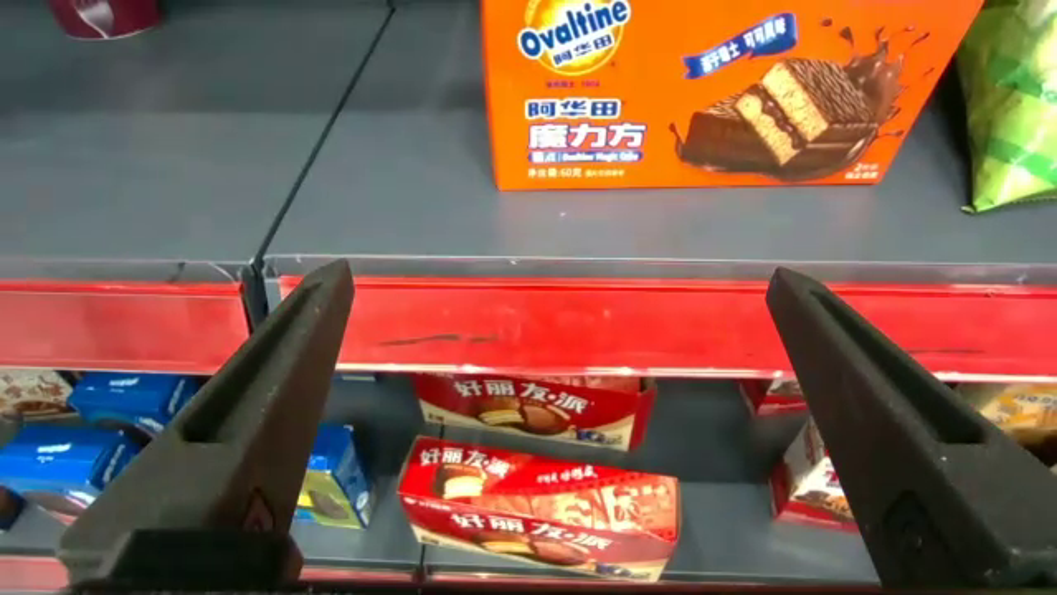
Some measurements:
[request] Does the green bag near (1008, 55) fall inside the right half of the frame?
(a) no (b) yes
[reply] (b)
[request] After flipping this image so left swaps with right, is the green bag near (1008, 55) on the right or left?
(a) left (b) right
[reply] (a)
